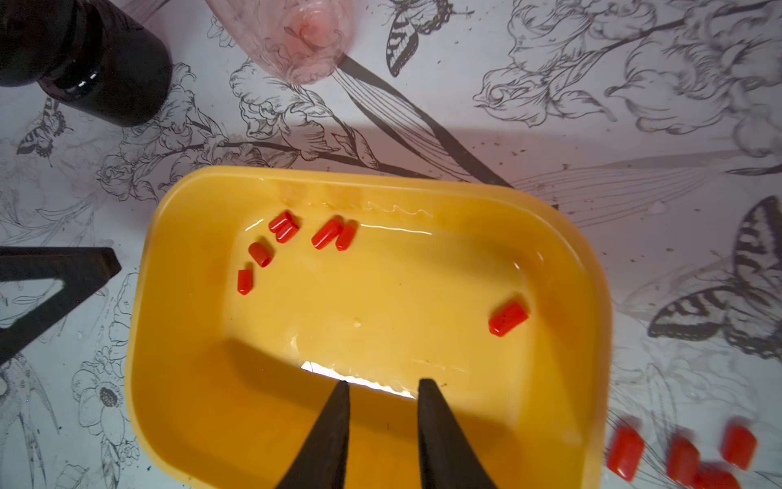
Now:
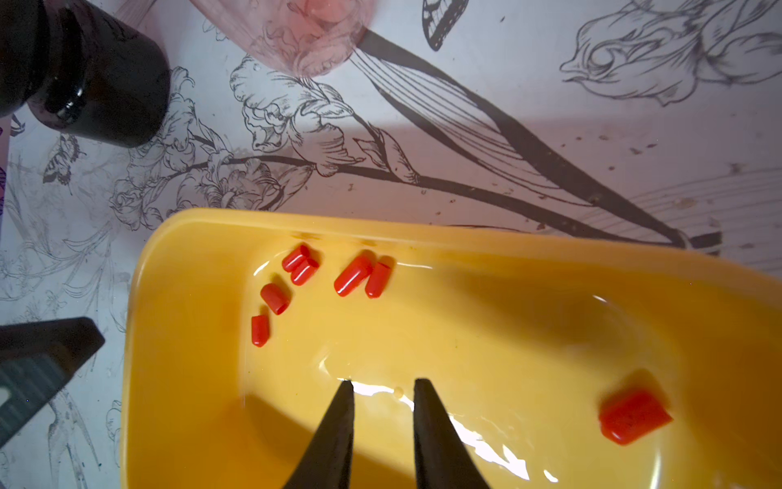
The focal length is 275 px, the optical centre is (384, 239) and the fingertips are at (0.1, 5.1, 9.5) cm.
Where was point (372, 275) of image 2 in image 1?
[341, 233]
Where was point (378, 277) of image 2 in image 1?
[346, 235]
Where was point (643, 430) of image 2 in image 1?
[512, 324]
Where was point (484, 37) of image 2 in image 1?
[427, 72]
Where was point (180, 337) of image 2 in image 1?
[181, 277]
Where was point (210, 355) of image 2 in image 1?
[201, 299]
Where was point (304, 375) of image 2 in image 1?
[280, 317]
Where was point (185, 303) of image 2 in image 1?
[188, 248]
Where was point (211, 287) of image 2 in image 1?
[208, 240]
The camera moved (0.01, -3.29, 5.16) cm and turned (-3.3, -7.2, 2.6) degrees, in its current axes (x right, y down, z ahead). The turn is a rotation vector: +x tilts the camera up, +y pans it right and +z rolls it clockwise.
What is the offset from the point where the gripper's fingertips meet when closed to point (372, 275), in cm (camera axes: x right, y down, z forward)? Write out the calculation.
Match in image 1: (341, 233)
Lens distortion: small, but non-square pixels can throw off triangulation
Estimated depth ≈ 14.8 cm
Right of the camera = (x − centre x) × depth / focal length = (372 − 384) × 14.8 / 275 = -0.6 cm
Down from the camera = (y − centre y) × depth / focal length = (275 − 239) × 14.8 / 275 = 1.9 cm
Offset = (right, down, depth) − fingertips = (-0.6, 1.9, 14.8) − (0.1, 5.1, 9.5) = (-0.7, -3.2, 5.3) cm
Would the fingertips close on that exact spot? no
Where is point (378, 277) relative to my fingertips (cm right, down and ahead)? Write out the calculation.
Match in image 1: (346, 235)
Lens distortion: small
Without the rotation = (346, 235) rotated by (3.3, 7.2, -2.6) degrees = (380, 220)
Shift in y = 220 − 277 = -57 px
Pixels from centre = 220 − 239 = -19 px
Depth = (focal length × move down − pixels from centre × move ahead) / shift = (275 × (-3.29) − (-19) × 5.16) / (-57) = (-904.75 − (-98.04)) / (-57) = -806.71 / (-57) = 14.2 cm
Right of the camera ≈ -0.3 cm
Down from the camera ≈ 1.8 cm
Offset = (right, down, depth) − fingertips = (-0.3, 1.8, 14.2) − (0.1, 5.1, 9.5) = (-0.4, -3.3, 4.7) cm
Would the fingertips close on that exact spot? no
